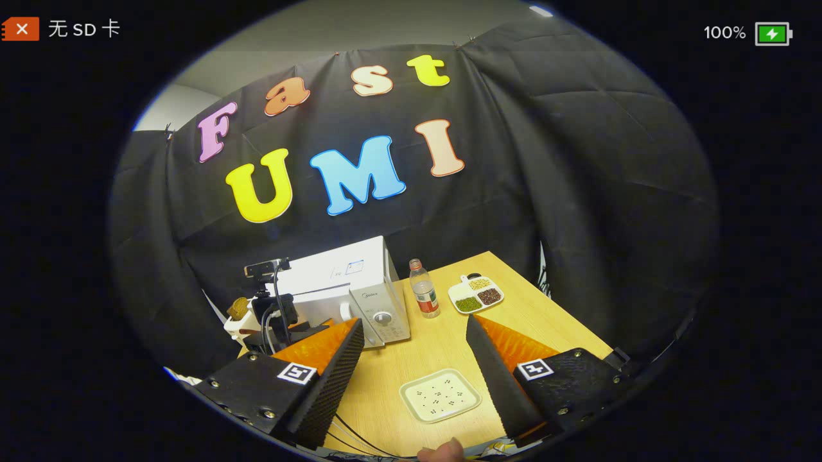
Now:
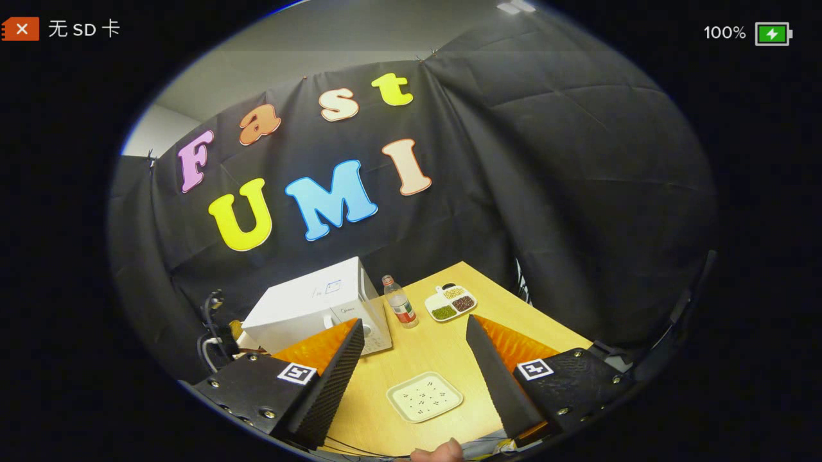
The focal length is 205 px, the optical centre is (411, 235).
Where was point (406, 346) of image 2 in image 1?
[425, 338]
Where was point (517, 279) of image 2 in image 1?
[538, 275]
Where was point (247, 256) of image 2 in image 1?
[263, 229]
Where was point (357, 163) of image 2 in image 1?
[388, 139]
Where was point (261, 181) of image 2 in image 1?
[284, 151]
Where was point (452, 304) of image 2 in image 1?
[477, 296]
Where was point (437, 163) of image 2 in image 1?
[471, 147]
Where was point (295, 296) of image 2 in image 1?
[311, 274]
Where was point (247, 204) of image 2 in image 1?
[268, 174]
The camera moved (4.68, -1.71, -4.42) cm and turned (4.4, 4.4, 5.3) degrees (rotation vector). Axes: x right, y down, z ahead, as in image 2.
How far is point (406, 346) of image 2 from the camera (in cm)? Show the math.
Match in image 1: (425, 338)
Lens distortion: too large to triangulate
Depth ≈ 53.2 cm
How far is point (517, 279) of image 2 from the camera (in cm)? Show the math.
Match in image 1: (538, 275)
Lens distortion: too large to triangulate
Depth ≈ 111.1 cm
